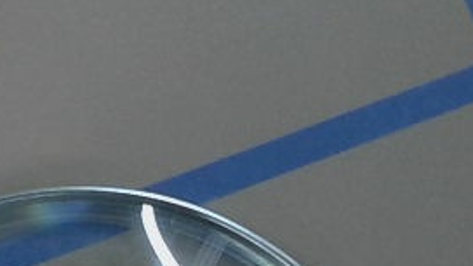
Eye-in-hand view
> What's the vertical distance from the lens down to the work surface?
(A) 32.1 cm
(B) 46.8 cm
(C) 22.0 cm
C
